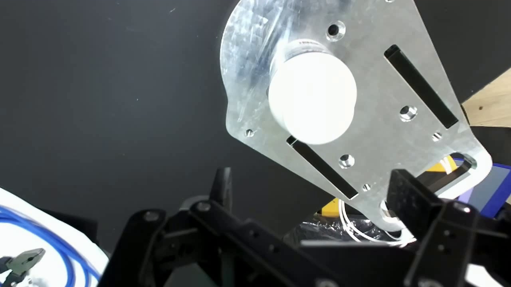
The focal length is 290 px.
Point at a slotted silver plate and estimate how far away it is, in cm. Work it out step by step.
Pixel: (375, 91)
Opposite edges: (253, 148), (438, 57)
Size in pixels = sqrt((438 - 253)^2 + (148 - 57)^2) = 206 px
Actual size: about 17.7 cm
Depth = focal length * actual size / size in pixels = 290 * 17.7 / 206 = 24.9 cm
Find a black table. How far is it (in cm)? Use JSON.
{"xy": [120, 100], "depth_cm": 29.2}
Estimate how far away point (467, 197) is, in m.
0.578
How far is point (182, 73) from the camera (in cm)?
27.7
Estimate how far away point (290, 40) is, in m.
0.242
